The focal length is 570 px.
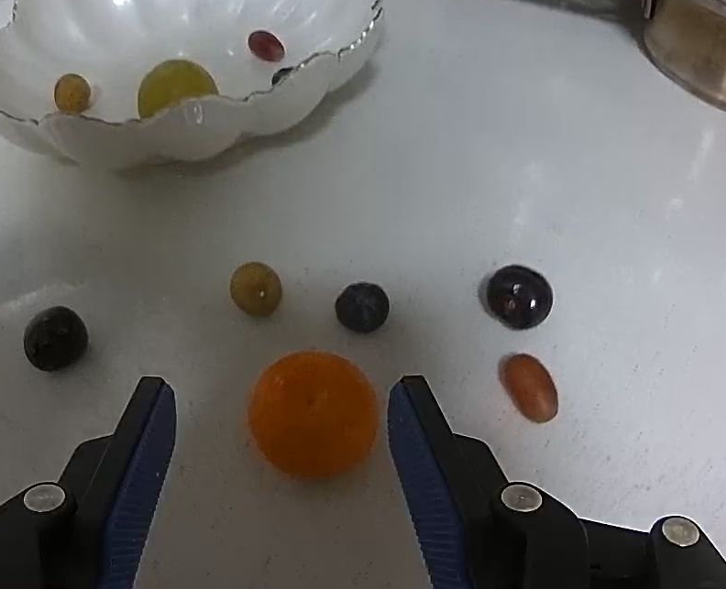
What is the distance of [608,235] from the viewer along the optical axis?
28.2 centimetres

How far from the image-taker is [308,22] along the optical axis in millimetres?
375

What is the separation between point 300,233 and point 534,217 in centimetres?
12.4

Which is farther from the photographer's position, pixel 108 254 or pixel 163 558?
pixel 108 254

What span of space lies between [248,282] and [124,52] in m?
0.276

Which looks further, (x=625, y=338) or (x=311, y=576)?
(x=625, y=338)

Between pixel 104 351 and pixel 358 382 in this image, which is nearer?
pixel 358 382

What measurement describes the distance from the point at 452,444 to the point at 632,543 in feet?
0.117

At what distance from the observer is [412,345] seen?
0.240 m

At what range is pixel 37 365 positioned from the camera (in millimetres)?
213

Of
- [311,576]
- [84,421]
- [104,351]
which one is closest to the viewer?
[311,576]

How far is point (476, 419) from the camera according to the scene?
218 mm

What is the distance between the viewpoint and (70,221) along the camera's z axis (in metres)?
0.281

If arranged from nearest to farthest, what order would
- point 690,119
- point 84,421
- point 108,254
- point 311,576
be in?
point 311,576 < point 84,421 < point 108,254 < point 690,119

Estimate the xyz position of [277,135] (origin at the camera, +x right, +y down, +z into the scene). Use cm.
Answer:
(-5.1, -9.6, 32.9)

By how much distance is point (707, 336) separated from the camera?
0.243 metres

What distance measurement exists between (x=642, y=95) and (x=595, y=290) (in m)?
0.211

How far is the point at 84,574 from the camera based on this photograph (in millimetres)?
61

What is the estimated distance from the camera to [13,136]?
0.255 meters

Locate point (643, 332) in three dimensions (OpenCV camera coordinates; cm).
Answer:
(13.4, 2.0, 24.5)

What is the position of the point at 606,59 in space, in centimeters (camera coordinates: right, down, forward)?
(20.6, -18.4, 40.6)

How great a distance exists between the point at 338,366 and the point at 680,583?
0.146 meters

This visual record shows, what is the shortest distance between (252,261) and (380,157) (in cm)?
11.5
